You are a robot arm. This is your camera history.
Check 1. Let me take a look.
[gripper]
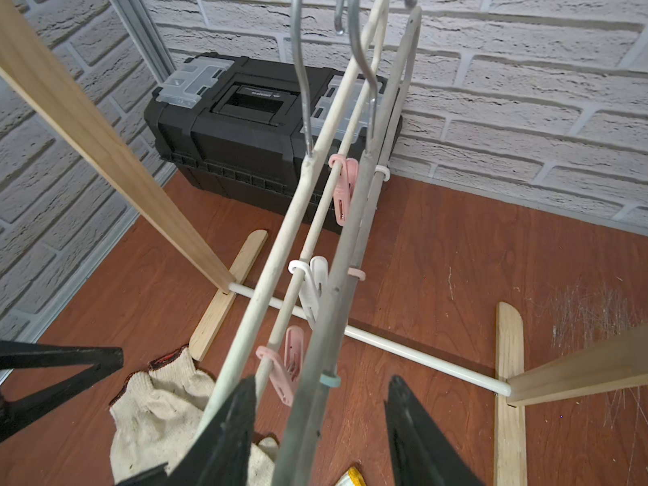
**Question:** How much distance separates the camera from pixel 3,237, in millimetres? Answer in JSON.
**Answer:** {"result_mm": 447}

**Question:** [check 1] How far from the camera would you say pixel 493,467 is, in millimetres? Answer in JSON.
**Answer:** {"result_mm": 330}

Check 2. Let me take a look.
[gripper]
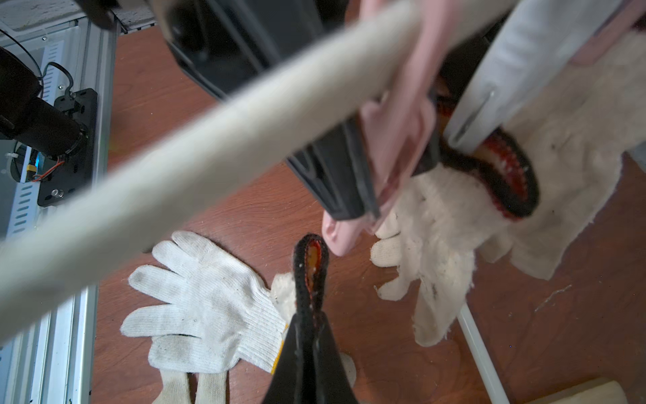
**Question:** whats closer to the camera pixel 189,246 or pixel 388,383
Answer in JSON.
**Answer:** {"result": "pixel 388,383"}

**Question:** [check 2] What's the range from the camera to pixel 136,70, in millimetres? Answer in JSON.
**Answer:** {"result_mm": 410}

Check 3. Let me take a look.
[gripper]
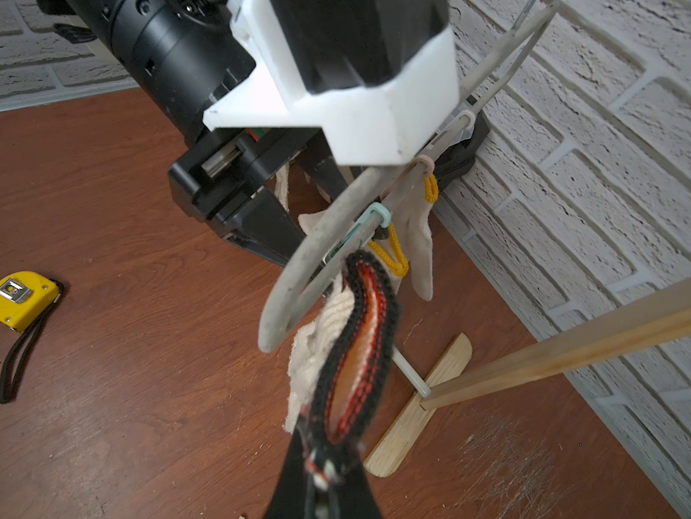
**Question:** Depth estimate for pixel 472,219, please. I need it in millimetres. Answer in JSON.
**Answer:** {"result_mm": 528}

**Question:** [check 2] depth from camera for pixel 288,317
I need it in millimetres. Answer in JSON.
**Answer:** {"result_mm": 215}

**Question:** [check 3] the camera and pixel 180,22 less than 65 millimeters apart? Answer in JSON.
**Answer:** {"result": false}

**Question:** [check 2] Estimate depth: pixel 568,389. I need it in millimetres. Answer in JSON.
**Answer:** {"result_mm": 218}

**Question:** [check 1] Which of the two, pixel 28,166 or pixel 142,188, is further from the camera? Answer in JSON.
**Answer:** {"result": "pixel 28,166"}

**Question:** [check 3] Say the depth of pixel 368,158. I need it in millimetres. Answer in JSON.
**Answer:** {"result_mm": 76}

